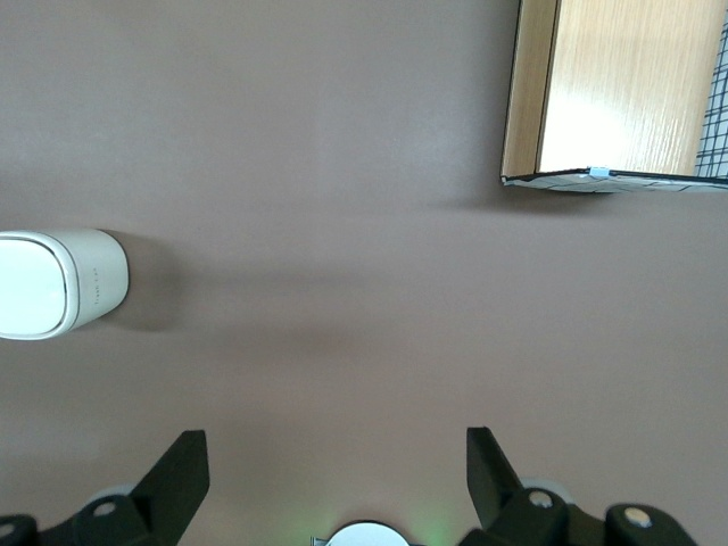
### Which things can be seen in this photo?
white rounded container, wood-look box with grid pattern, black gripper fingers, white round object

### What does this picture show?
A robot gripper's black fingers are over a plain greyish surface, with a white rounded container on the left and part of a wood-look box at the top right.

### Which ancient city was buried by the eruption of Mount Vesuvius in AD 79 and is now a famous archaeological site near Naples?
The city was Pompeii.

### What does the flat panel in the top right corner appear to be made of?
wood or wood-look board

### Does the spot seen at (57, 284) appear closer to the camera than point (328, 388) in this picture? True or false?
True.

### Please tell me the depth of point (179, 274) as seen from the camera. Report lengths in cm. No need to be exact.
64 cm.

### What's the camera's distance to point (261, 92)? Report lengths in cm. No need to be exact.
58 cm.

